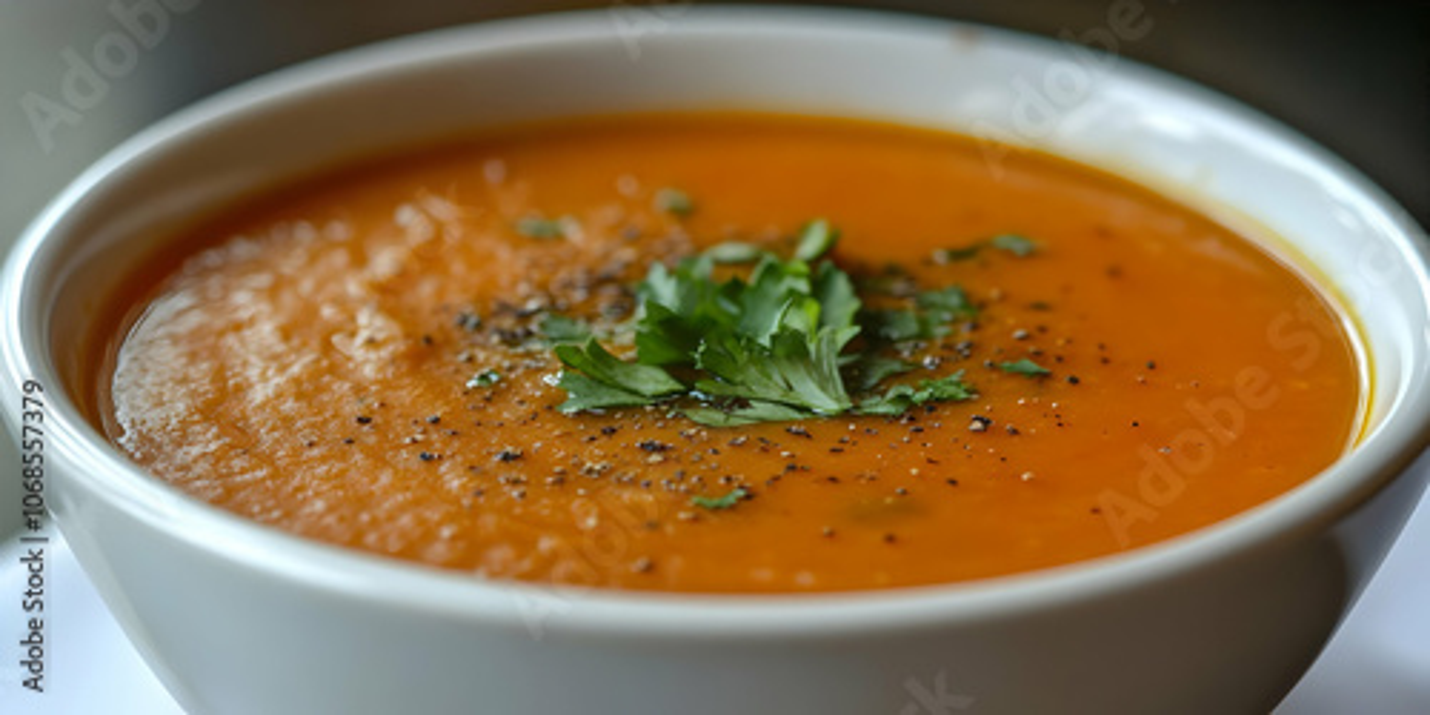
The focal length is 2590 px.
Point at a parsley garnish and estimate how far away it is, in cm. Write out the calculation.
Location: (762, 341)
Opposite edges: (556, 353), (968, 313)
Size in the image = sqrt((968 - 556)**2 + (353 - 313)**2) = 414 px
True size ~ 4.4 cm
Distance from the camera = focal length * true size / size in the image = 2590 * 4.4 / 414 = 27.5 cm
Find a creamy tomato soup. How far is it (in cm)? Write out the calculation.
Location: (722, 373)
Opposite edges: (104, 338), (1357, 364)
Size in the image = sqrt((1357 - 104)**2 + (364 - 338)**2) = 1253 px
True size ~ 13.6 cm
Distance from the camera = focal length * true size / size in the image = 2590 * 13.6 / 1253 = 28.1 cm
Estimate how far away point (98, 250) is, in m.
0.291
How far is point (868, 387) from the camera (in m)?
0.277
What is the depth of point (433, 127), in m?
0.344
